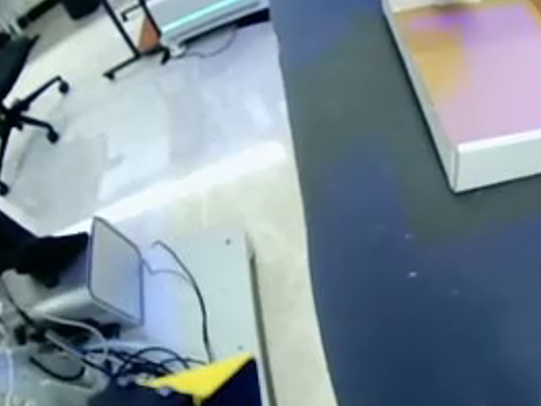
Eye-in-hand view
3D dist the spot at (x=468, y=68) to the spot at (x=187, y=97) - 147 centimetres
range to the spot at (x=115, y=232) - 109 centimetres
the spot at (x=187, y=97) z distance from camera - 164 centimetres
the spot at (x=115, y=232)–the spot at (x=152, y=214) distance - 29 centimetres
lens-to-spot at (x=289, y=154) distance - 129 centimetres
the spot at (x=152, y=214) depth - 137 centimetres
